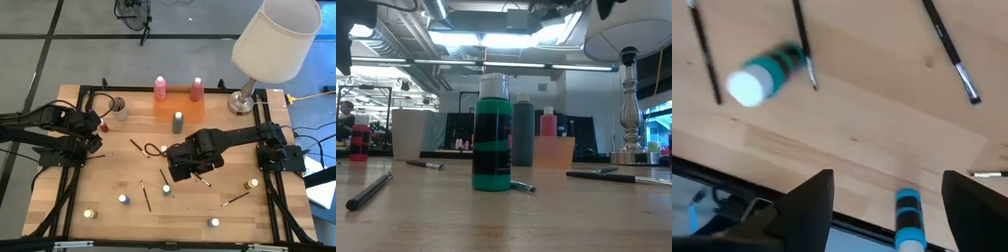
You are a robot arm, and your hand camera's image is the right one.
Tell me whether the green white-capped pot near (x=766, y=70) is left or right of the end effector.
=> left
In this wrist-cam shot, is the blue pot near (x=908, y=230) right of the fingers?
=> yes
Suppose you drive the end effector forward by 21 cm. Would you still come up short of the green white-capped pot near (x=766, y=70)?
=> no
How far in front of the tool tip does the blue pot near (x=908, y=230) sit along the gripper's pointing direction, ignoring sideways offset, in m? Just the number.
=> 0.147
